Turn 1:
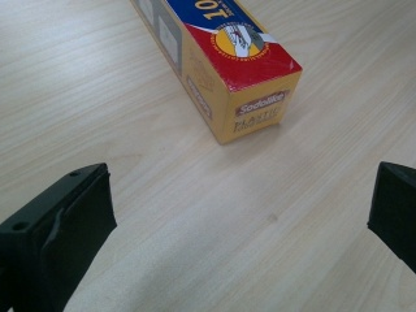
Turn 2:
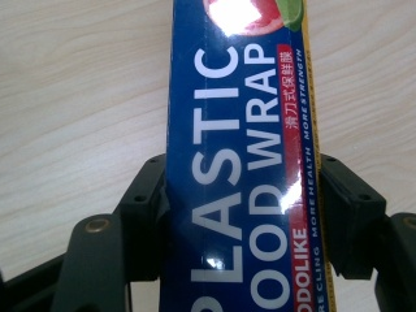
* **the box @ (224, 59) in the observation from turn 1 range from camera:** 16.8 cm
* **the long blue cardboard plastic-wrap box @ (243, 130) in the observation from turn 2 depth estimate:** 8.8 cm
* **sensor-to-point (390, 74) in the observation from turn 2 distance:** 22.1 cm
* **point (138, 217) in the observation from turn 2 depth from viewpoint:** 7.3 cm
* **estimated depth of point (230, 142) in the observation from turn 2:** 8.8 cm
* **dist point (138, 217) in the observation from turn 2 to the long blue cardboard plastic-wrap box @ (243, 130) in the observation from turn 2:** 4.1 cm
